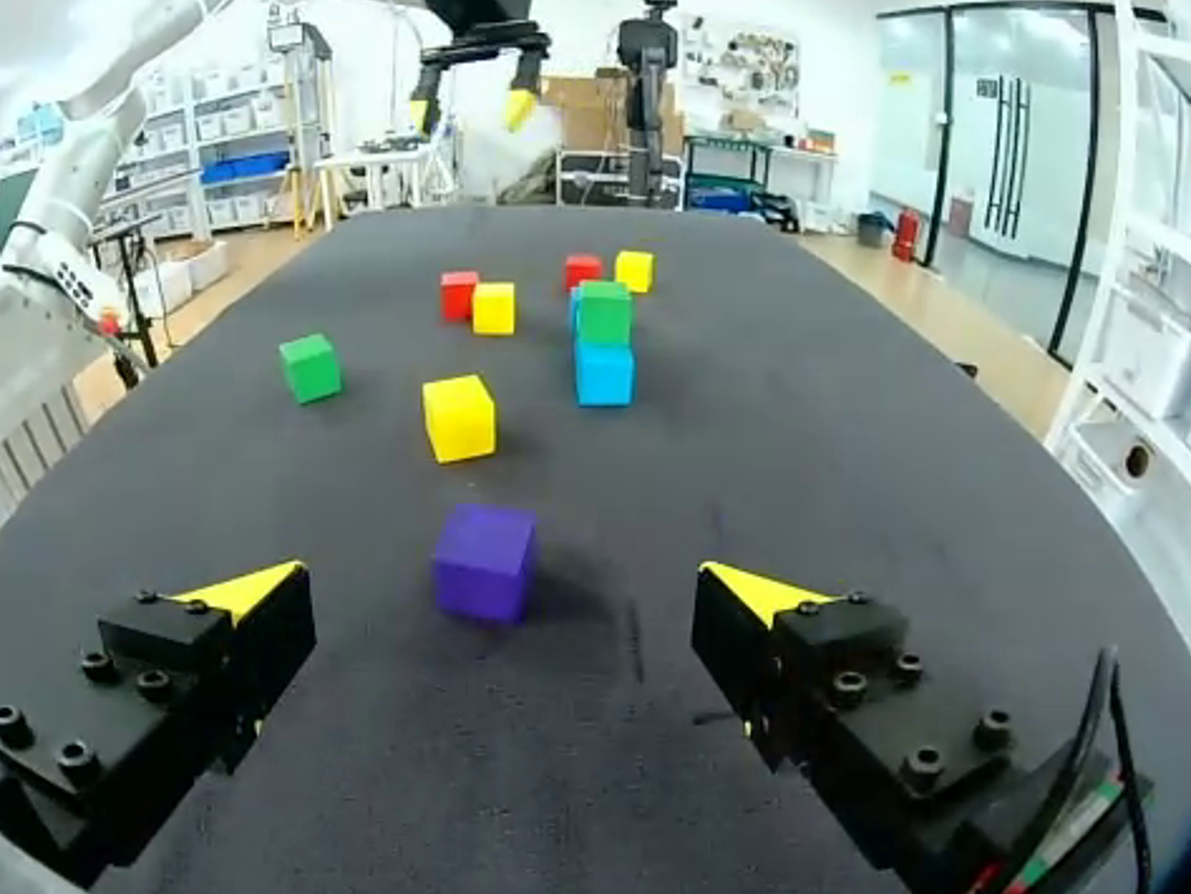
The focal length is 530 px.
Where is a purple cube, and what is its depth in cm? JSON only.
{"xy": [487, 542], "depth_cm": 17.5}
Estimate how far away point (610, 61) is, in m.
3.959
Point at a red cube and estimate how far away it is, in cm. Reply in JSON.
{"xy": [459, 288], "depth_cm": 41.3}
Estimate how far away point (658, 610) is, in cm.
18.2
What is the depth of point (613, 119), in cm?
388.7
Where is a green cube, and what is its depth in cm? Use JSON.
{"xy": [313, 376], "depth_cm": 30.8}
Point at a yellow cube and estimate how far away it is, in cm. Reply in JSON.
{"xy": [459, 409], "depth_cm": 25.3}
